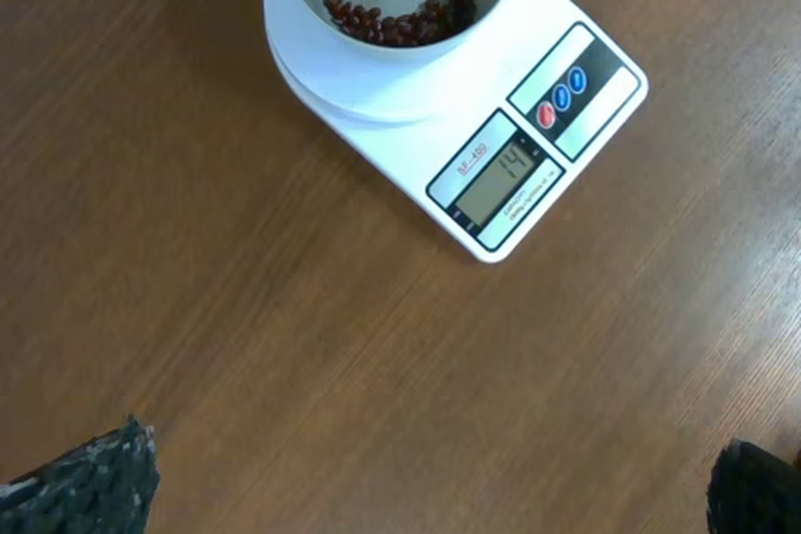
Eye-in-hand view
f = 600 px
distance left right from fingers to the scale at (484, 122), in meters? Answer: Maybe 0.025 meters right.
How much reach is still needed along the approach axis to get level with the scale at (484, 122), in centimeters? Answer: The scale at (484, 122): 27.9 centimeters.
